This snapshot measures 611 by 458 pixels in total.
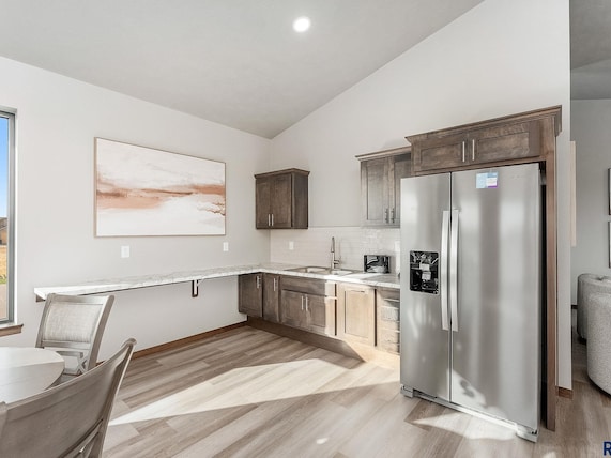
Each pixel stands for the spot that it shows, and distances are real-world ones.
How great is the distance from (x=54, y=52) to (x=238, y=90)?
168cm

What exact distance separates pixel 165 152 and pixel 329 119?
2121 mm

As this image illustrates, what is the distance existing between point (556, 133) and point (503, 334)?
5.01ft

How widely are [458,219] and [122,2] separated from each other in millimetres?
2990

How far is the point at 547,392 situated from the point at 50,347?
3.28m

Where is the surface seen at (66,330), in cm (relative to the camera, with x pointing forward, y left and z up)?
(204, 147, -62)

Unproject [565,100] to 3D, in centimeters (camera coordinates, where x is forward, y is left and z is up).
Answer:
(275, -218, 108)

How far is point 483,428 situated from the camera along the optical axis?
231 cm

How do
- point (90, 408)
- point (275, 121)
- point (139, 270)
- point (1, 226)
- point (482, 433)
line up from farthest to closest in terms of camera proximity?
point (275, 121)
point (139, 270)
point (1, 226)
point (482, 433)
point (90, 408)

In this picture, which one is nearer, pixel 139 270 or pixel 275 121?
pixel 139 270

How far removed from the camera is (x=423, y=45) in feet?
11.9

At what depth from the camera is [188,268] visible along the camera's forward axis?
409 centimetres

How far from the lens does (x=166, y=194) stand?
3850mm

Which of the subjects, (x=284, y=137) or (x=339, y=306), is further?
(x=284, y=137)

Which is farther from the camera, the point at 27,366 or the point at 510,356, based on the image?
the point at 510,356

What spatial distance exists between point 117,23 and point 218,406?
3.14m

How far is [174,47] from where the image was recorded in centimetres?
299

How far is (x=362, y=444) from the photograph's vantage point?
7.07ft

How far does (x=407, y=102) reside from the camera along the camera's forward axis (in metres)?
3.75

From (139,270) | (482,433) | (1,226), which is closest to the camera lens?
(482,433)

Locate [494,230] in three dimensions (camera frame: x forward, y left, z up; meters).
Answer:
(2.32, -1.34, -0.01)

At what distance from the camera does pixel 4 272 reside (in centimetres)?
292

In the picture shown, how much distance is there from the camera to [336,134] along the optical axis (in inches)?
173
